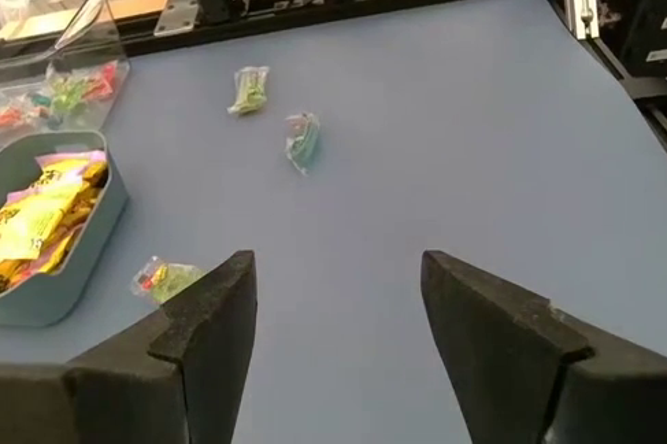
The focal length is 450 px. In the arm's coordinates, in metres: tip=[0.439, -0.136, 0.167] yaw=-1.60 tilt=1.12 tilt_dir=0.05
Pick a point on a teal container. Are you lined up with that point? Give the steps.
Teal container: pixel (39, 302)
Spot straight below the gripper: below the image
Error right in the image ≈ -0.208 m
Error up in the image ≈ 0.093 m
Image right, in the arm's axes = (cos(yaw), sin(yaw)) = (cos(-1.60), sin(-1.60)) = (-0.029, -1.000)
Image up, in the arm's axes = (-sin(yaw), cos(yaw)) = (1.000, -0.029)
Move = error right × image right + error up × image up = -0.208 × (-0.029, -1.000) + 0.093 × (1.000, -0.029) = (0.099, 0.205) m
New position = tip + move = (0.439, -0.136) + (0.099, 0.205) = (0.538, 0.069) m
Length of the move = √(0.099² + 0.205²) = 0.228 m
Lined up (within 0.02 m)? 0.228 ≥ 0.02, so no
